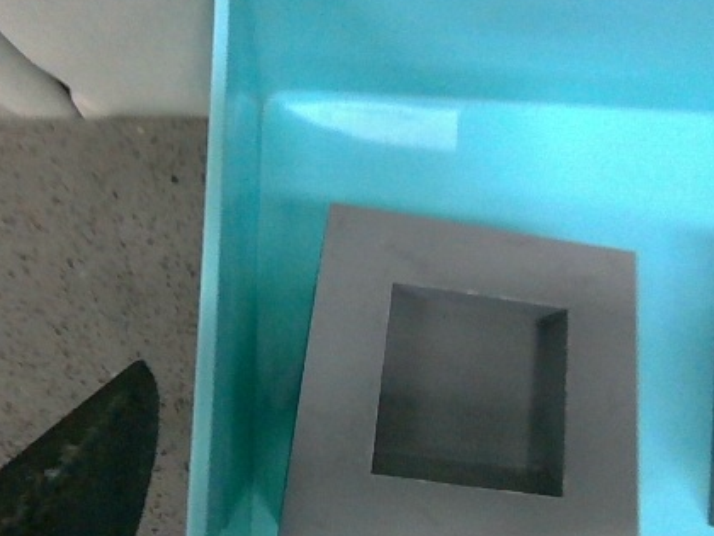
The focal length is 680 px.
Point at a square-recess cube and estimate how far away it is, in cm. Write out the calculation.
Position in the image: (466, 443)
Opposite edges: (303, 377), (635, 416)
Apparent span = √((635 − 303)² + (416 − 377)²) = 334 px
Physical span ≈ 8.9 cm
Distance = focal length × physical span ÷ apparent span = 680 × 8.9 ÷ 334 = 18.1 cm
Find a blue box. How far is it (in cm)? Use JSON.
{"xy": [682, 94], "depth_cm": 29.2}
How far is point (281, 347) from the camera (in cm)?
24.8
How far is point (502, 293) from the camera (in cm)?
18.6
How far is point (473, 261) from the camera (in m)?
0.188
